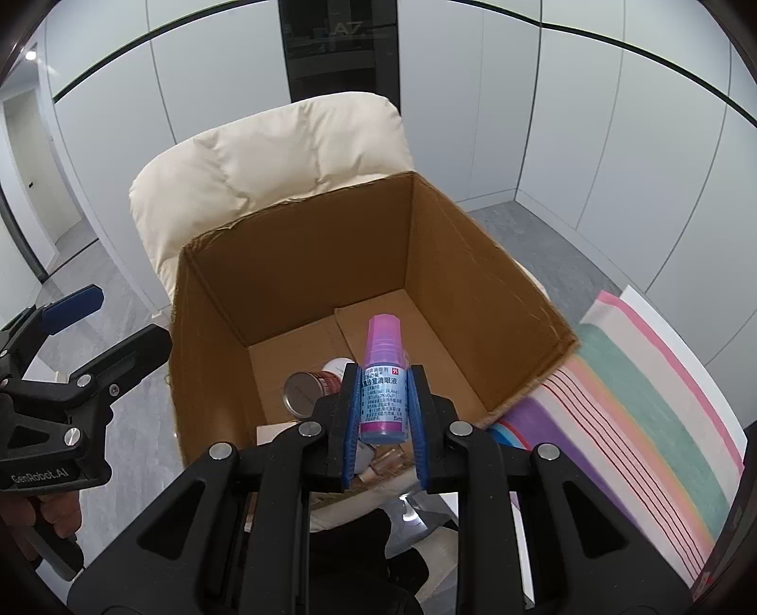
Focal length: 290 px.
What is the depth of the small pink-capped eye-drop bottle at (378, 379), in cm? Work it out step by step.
Physical size ≈ 1.7 cm
Edge pixels: (363, 379), (406, 379)
Apparent size = 406 − 363 = 43 px
Distance from the camera = focal length × physical size / apparent size = 290 × 1.7 / 43 = 11.5 cm
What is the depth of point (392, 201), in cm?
35.3
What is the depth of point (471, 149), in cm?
111.8
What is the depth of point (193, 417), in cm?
17.7
